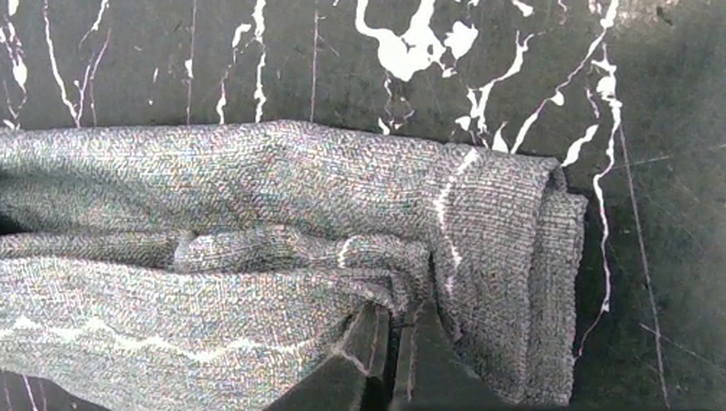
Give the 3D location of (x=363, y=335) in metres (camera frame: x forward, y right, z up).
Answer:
(0.119, 0.000, -0.025)

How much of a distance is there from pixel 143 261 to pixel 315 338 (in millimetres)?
58

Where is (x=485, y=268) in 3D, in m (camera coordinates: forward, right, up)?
(0.137, 0.028, -0.014)

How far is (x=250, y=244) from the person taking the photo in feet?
0.526

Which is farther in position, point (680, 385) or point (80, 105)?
point (80, 105)

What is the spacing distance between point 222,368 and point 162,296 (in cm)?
2.3

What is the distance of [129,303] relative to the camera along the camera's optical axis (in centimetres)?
16.4

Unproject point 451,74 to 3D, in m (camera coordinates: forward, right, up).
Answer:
(0.144, 0.021, 0.030)

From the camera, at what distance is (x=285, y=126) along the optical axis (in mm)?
157

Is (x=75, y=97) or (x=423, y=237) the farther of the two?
(x=75, y=97)

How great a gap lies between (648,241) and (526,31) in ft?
0.174

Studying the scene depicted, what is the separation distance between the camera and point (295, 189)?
156 millimetres

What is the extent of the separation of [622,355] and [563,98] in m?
0.061

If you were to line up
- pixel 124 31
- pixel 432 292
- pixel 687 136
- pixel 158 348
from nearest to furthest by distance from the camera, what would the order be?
1. pixel 687 136
2. pixel 432 292
3. pixel 158 348
4. pixel 124 31

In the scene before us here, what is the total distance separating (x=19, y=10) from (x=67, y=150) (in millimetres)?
57

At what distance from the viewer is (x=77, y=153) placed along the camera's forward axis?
178mm

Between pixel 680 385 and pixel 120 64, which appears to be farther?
pixel 120 64

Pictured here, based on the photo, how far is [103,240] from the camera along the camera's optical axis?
0.182m

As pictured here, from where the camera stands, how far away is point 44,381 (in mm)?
247

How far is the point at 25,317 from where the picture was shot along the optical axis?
0.180m

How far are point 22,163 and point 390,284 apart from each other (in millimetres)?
115

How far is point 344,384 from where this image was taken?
0.092 metres

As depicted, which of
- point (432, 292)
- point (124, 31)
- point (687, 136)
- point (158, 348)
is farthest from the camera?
point (124, 31)
